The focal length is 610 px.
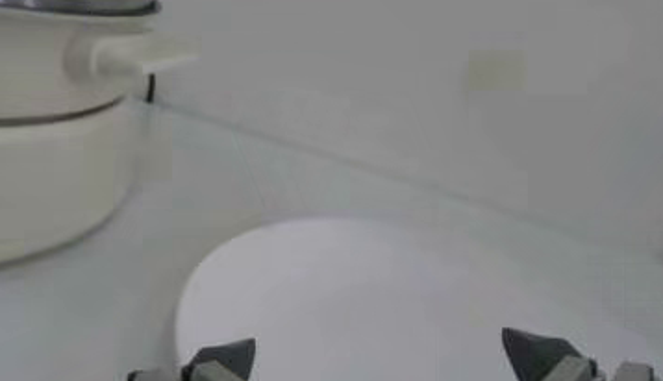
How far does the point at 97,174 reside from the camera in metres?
0.383

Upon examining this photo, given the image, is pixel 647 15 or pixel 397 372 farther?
pixel 647 15

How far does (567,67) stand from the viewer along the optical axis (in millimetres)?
618

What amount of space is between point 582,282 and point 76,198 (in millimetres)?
432

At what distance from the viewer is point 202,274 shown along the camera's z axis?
0.352m

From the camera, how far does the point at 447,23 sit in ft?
2.048

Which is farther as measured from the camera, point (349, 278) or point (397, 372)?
point (349, 278)

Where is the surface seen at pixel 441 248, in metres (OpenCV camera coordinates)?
(0.087, 0.046, 0.478)

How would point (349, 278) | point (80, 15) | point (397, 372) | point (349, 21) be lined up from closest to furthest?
point (80, 15)
point (397, 372)
point (349, 278)
point (349, 21)

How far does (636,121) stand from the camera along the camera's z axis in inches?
24.55

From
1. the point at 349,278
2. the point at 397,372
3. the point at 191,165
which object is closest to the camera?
the point at 397,372

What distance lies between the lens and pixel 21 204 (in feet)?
1.111

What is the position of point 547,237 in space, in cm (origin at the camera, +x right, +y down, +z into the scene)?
(22.8, 5.0, 63.5)

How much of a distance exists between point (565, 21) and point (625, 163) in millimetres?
165

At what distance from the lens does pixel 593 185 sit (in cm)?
65.3

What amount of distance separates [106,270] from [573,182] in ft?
1.612

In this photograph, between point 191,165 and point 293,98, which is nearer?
point 191,165

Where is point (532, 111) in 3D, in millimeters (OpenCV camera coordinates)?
(213, -83, 639)

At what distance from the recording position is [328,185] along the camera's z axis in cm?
61.1

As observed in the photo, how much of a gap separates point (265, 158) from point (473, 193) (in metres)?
0.233

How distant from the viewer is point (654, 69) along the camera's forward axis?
23.78 inches

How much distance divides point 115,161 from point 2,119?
95 mm

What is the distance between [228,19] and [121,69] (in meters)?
0.356
